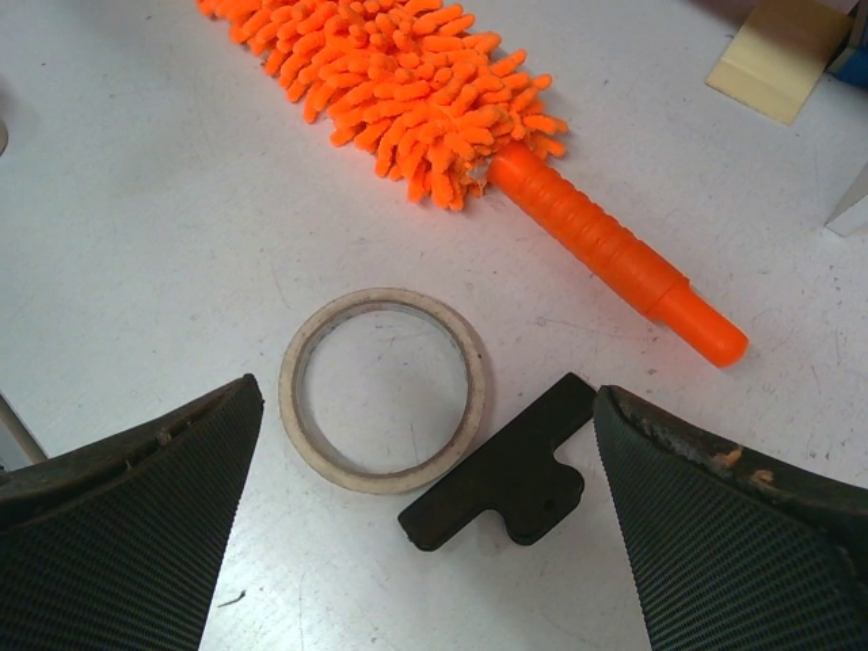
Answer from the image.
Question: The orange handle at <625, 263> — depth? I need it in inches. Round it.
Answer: 9 inches

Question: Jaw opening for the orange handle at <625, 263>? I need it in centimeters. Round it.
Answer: 2 centimeters

